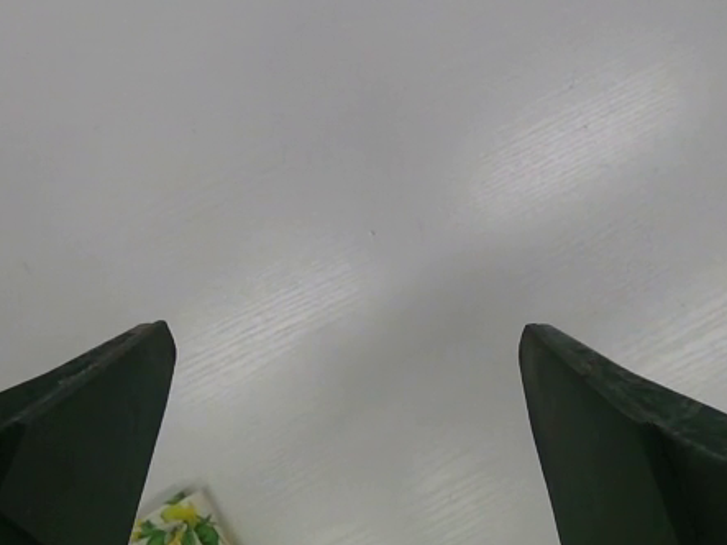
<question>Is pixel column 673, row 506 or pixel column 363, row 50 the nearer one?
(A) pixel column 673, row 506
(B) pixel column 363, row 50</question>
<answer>(A)</answer>
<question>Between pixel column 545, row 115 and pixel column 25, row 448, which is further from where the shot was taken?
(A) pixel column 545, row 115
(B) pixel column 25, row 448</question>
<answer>(A)</answer>
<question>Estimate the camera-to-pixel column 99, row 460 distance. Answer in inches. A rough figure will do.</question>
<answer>4in.</answer>
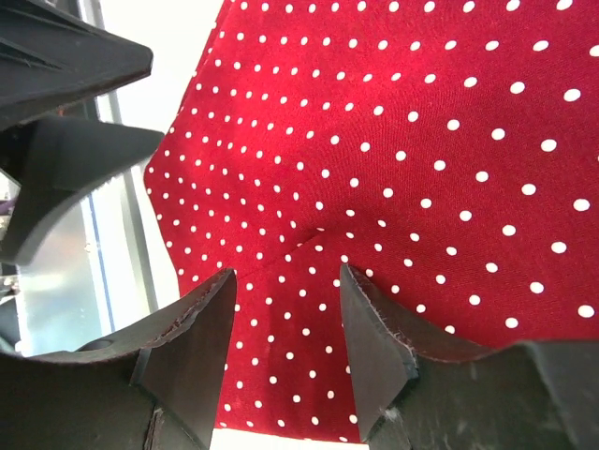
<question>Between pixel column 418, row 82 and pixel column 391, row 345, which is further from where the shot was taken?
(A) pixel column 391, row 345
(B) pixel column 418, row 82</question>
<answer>(B)</answer>
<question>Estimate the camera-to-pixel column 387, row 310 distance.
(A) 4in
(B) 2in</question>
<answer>(A)</answer>
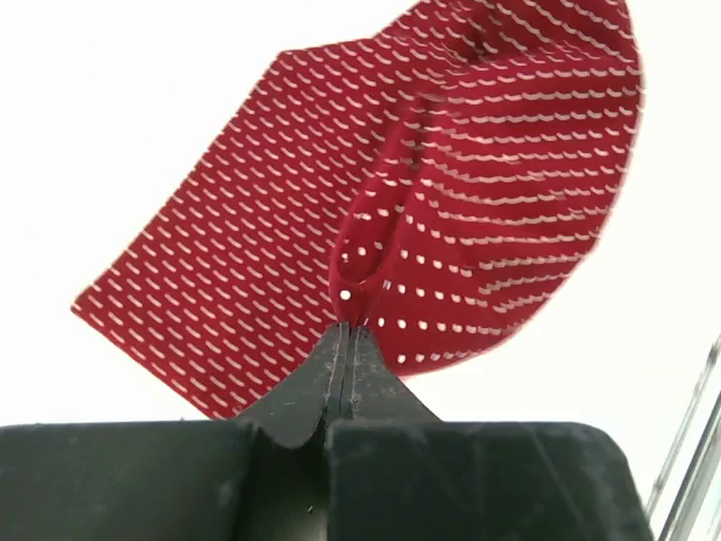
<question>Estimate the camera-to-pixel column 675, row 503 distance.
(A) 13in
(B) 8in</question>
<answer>(A)</answer>
